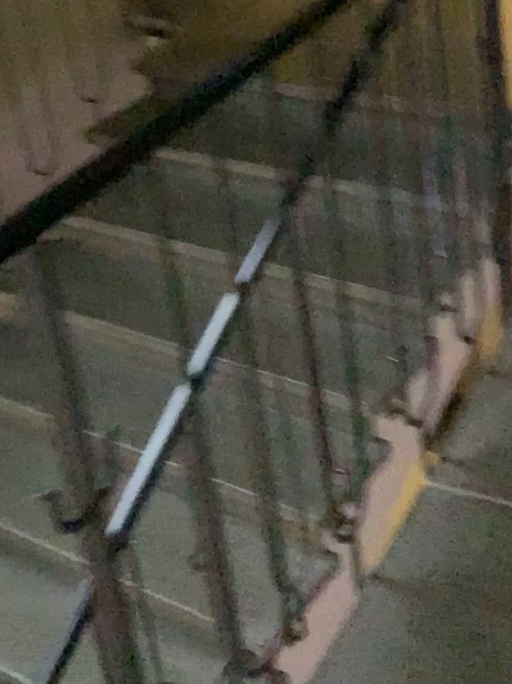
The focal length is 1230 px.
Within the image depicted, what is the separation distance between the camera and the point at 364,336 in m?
3.48

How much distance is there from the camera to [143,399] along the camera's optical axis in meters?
3.49

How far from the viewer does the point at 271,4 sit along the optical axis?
474 cm

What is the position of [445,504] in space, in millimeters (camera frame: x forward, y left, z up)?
(2168, -319, -270)

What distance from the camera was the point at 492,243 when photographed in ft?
8.83

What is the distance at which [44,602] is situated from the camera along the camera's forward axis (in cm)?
345

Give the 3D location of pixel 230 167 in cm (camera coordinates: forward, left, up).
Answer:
(395, 8, 56)

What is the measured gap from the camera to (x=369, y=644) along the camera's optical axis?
6.37 feet

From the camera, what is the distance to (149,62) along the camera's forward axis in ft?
15.0

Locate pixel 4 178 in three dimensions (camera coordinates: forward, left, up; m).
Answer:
(4.34, 0.90, 0.58)

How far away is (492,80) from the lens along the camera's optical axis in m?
2.80

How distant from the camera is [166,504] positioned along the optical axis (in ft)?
9.75
